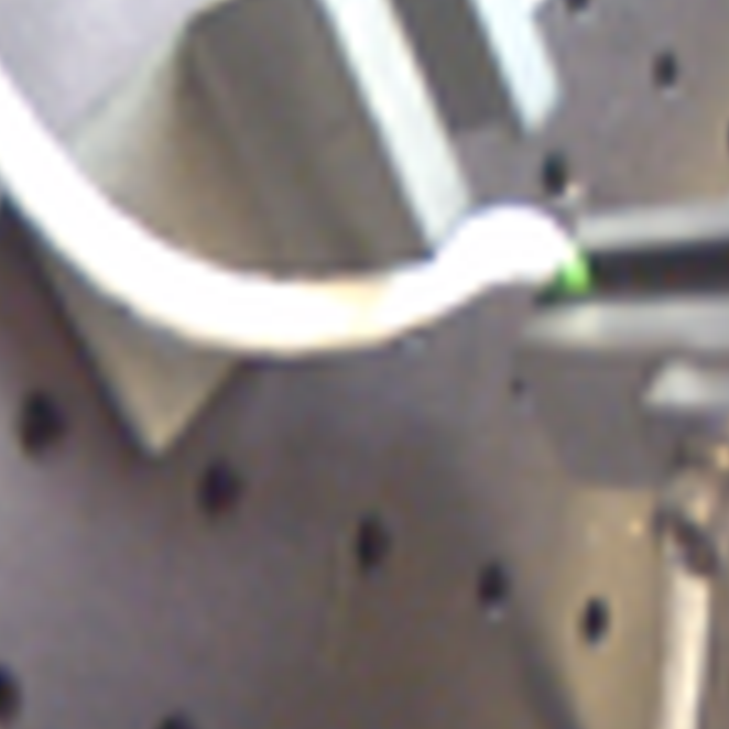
Question: For pixel (168, 331) and pixel (440, 408), which is farther from the camera? Answer in a sentence.
Answer: Pixel (440, 408) lies farther out.

Question: For my depth test, please say which of pixel (266, 299) and pixel (375, 658) is the farther object. Tell me briefly.
Answer: Probably pixel (375, 658).

Question: Find the depth of pixel (669, 179). Answer in a sentence.
Answer: I'd say 197 mm.

Question: Range to pixel (680, 636)? Tell me briefly.
Answer: About 178 mm from the camera.

Question: For this image, determine the depth of pixel (103, 473). Tell me briefly.
Answer: Roughly 131 mm.

